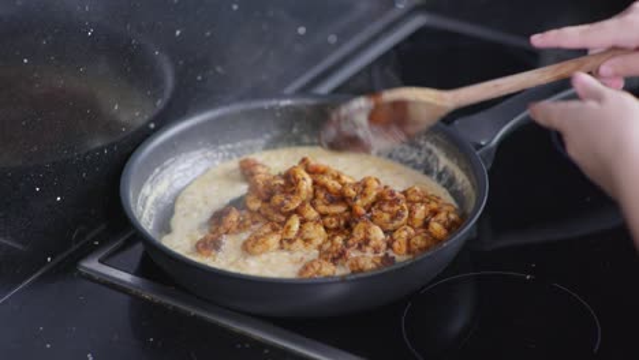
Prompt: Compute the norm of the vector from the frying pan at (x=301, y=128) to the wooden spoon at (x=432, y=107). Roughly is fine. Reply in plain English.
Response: Roughly 0.18 meters.

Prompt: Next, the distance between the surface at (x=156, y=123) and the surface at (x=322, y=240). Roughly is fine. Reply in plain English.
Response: Close to 0.19 meters.

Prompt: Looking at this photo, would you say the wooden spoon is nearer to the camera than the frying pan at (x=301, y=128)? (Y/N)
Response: Y

